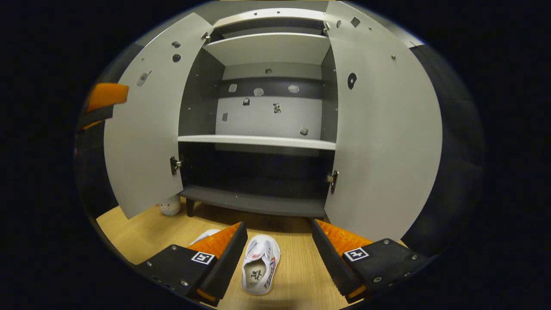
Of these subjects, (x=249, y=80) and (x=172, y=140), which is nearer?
(x=172, y=140)

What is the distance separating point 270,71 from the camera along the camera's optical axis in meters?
0.536

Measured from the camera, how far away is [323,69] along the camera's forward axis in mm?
462

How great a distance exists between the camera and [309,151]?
0.574 m

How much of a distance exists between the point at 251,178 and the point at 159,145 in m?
0.378

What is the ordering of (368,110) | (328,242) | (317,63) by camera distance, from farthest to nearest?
(317,63)
(368,110)
(328,242)

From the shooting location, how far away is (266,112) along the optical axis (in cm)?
58.2

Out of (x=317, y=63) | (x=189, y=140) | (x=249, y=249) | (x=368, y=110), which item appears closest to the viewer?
(x=368, y=110)

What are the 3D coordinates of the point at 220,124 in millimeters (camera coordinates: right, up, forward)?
(-269, 184, 608)

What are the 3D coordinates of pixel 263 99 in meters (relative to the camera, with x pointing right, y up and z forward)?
(-0.059, 0.304, 0.570)

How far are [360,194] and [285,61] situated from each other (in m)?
0.697

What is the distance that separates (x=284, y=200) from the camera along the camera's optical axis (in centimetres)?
38.6

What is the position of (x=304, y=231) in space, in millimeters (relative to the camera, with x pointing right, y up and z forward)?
(93, -278, 395)

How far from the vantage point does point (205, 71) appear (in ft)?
1.306

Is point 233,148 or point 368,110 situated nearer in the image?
point 368,110

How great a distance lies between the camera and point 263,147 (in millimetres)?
587

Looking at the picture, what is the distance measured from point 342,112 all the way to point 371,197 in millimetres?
216

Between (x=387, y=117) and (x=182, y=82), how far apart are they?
52.6 cm

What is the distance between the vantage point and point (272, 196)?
411 millimetres

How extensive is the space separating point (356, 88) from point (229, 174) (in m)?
0.569

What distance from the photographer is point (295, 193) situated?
43.6cm

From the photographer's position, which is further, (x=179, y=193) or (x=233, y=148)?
(x=233, y=148)

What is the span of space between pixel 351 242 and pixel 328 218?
0.252m
